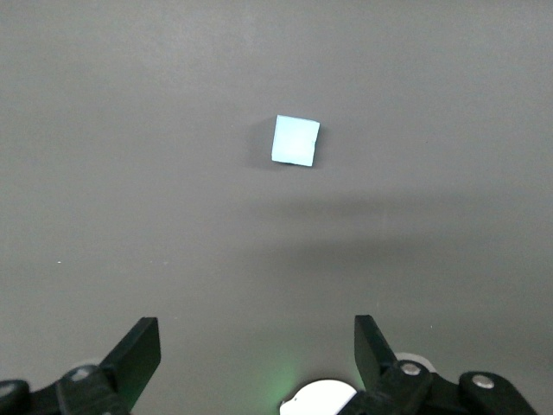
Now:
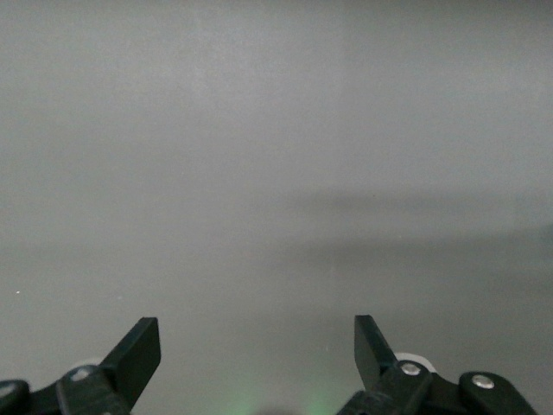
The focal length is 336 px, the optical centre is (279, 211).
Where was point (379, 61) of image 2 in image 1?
out of view
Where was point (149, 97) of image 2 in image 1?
[196, 44]
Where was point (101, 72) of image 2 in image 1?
[146, 19]
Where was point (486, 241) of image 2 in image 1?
[538, 184]
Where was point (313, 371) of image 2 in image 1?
hidden
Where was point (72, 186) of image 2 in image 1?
[115, 144]
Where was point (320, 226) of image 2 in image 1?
[373, 176]
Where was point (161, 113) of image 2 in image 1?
[209, 62]
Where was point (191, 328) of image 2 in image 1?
[240, 290]
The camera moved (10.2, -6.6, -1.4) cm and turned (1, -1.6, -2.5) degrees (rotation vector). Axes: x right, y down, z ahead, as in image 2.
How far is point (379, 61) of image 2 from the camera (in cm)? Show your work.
Same point in image 1: out of view, so can't triangulate
Estimated depth ≈ 48.6 cm
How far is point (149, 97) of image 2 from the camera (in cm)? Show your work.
Same point in image 1: (196, 44)
Lens distortion: small
Without the rotation = (196, 44) rotated by (-1, 1.6, 2.5) degrees = (214, 49)
Disparity in x = 214 - 149 = 65 px
Pixels from centre = 214 - 279 = -65 px
Depth = (focal length · move right - pixels from centre · move ahead) / disparity = (336 · 10.2 - (-65) · (-1.4)) / 65 = (3427.2 - 91) / 65 = 3336.2 / 65 = 51.3 cm
